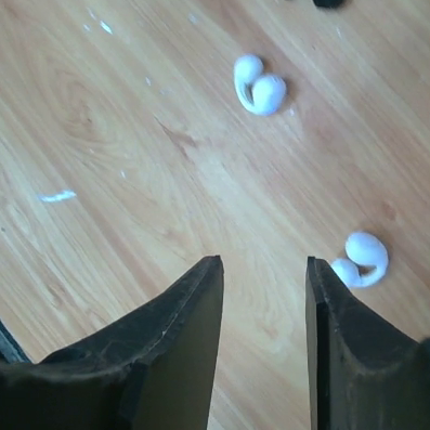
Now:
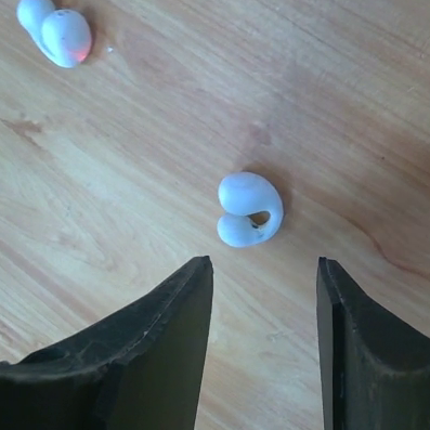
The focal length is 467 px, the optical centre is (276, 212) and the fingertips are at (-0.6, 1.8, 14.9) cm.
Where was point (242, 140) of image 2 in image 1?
[372, 210]
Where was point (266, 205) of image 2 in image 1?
[379, 262]
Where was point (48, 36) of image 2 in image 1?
[259, 90]
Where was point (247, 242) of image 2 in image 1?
[350, 284]
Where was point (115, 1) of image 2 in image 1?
[313, 82]
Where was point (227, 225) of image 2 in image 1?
[343, 268]
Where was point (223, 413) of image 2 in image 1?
[259, 422]
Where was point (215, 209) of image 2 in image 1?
[327, 251]
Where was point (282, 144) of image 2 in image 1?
[402, 223]
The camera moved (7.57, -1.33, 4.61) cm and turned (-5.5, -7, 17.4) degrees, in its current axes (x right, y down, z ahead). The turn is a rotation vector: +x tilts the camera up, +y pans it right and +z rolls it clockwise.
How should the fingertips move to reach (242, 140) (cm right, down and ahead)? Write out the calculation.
Same point in image 1: (372, 210)
Lens distortion: small
Corrected for the turn = (372, 210) rotated by (5.5, 7, -17.4) degrees = (421, 126)
Disparity in x = 421 - 242 = 179 px
Pixels from centre = 421 - 276 = 145 px
Depth = (focal length · move right - pixels from centre · move ahead) / disparity = (467 · 7.57 - 145 · 4.61) / 179 = (3535.19 - 668.45) / 179 = 2866.74 / 179 = 16.0 cm
Right of the camera = (x - centre x) · depth / focal length = (242 - 276) · 16.0 / 467 = -1.2 cm
Down from the camera = (y - centre y) · depth / focal length = (140 - 212) · 16.0 / 467 = -2.5 cm
Offset = (right, down, depth) - fingertips = (-1.2, -2.5, 16.0) - (-0.6, 1.8, 14.9) = (-0.6, -4.3, 1.1) cm
Between the fingers? no
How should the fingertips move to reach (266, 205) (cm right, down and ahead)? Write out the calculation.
Same point in image 1: (379, 262)
Lens distortion: small
Corrected for the turn = (379, 262) rotated by (5.5, 7, -17.4) degrees = (444, 176)
Disparity in x = 444 - 266 = 178 px
Pixels from centre = 444 - 276 = 168 px
Depth = (focal length · move right - pixels from centre · move ahead) / disparity = (467 · 7.57 - 168 · 4.61) / 178 = (3535.19 - 774.48) / 178 = 2760.71 / 178 = 15.5 cm
Right of the camera = (x - centre x) · depth / focal length = (266 - 276) · 15.5 / 467 = -0.3 cm
Down from the camera = (y - centre y) · depth / focal length = (205 - 212) · 15.5 / 467 = -0.2 cm
Offset = (right, down, depth) - fingertips = (-0.3, -0.2, 15.5) - (-0.6, 1.8, 14.9) = (0.3, -2.0, 0.6) cm
Between the fingers? no
